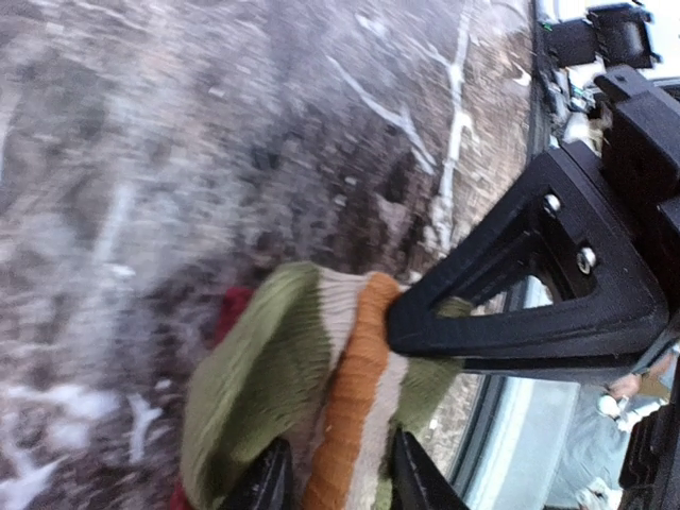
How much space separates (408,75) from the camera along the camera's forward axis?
14.6 centimetres

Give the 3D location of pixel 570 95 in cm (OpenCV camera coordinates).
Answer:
(30.7, -20.8, 36.8)

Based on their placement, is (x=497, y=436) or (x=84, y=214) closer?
(x=84, y=214)

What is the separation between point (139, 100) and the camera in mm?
72

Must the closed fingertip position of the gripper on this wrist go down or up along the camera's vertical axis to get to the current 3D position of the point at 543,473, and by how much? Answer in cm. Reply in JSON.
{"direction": "down", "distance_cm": 24.7}

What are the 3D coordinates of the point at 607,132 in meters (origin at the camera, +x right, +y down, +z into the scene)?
(0.075, -0.034, 0.076)

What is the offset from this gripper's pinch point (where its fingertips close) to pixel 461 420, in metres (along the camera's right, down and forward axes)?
(0.073, 0.042, 0.096)

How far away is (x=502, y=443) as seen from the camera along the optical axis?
0.770 ft

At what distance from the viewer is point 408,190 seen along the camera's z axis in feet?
0.47

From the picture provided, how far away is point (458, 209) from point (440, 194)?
0.02m

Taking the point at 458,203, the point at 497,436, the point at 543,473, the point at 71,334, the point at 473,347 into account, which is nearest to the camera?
the point at 71,334

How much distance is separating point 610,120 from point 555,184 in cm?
2.5

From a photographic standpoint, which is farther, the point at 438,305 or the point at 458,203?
the point at 458,203

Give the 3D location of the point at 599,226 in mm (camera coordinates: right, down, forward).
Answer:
(70, -8, 77)

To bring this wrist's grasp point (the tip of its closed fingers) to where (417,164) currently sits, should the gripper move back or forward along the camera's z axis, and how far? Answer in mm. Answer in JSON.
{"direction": "forward", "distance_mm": 58}

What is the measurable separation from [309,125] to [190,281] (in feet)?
0.19

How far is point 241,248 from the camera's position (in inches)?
3.67

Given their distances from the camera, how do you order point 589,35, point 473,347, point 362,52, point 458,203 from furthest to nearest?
point 589,35 > point 458,203 > point 362,52 > point 473,347

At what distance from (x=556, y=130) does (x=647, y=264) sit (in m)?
0.38

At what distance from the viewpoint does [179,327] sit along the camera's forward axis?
0.08 metres

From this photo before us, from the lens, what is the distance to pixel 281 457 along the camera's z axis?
0.252 ft

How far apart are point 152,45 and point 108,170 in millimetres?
34

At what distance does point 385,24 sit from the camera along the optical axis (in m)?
0.14

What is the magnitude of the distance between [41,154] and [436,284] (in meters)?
0.10

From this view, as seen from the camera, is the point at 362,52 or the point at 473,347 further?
the point at 362,52

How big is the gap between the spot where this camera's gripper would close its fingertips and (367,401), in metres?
0.02

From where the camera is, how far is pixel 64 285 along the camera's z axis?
0.205ft
